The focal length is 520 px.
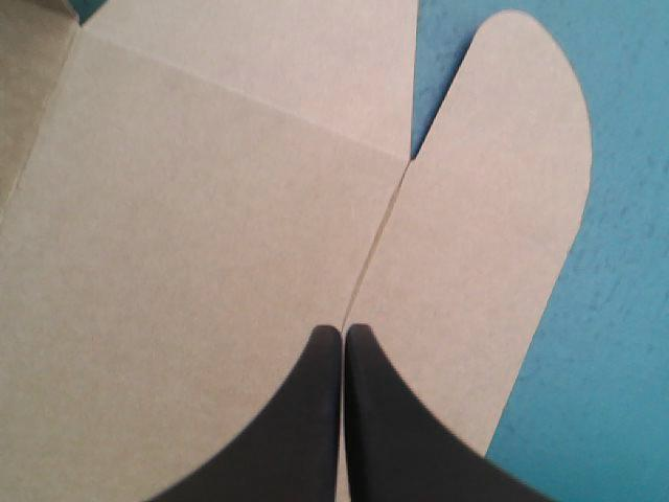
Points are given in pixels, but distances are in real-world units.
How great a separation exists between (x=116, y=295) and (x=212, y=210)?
6.7 centimetres

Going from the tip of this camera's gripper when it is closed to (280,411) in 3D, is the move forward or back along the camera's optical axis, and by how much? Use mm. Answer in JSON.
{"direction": "back", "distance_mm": 40}

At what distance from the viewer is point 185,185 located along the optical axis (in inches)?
11.04

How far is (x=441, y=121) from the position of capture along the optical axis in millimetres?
288

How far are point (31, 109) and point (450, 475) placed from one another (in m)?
0.29

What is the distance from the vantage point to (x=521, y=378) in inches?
11.46

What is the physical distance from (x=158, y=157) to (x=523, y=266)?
0.21 metres

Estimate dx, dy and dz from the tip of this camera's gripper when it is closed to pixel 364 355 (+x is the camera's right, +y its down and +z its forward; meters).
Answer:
(0.005, -0.007, -0.020)

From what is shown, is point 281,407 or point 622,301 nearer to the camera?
point 281,407

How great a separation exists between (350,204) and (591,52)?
0.16 meters

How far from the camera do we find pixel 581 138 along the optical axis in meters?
0.29

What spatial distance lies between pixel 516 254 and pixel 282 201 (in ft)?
0.44

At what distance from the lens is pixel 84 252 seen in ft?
0.90

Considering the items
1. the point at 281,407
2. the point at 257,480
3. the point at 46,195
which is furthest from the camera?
the point at 46,195

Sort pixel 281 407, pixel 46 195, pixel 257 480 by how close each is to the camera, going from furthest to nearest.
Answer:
pixel 46 195
pixel 281 407
pixel 257 480

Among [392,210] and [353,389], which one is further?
[392,210]

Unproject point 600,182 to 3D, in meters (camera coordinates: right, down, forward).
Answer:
(0.150, -0.025, 0.293)

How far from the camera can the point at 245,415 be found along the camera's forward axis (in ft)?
0.92

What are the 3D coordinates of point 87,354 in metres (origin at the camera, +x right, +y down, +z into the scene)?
(-0.130, 0.067, 0.275)

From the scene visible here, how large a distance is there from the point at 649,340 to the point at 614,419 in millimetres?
49

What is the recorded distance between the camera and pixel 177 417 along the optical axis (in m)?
0.28

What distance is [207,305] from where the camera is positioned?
0.921 ft

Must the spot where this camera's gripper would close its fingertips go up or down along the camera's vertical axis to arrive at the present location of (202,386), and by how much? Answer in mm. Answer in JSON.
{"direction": "down", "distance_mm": 54}

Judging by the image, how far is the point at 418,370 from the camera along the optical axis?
0.29 meters

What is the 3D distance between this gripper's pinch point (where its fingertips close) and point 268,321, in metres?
0.17

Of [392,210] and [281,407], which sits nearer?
[281,407]

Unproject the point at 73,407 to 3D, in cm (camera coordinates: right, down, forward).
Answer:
(-13.6, 9.5, 27.4)
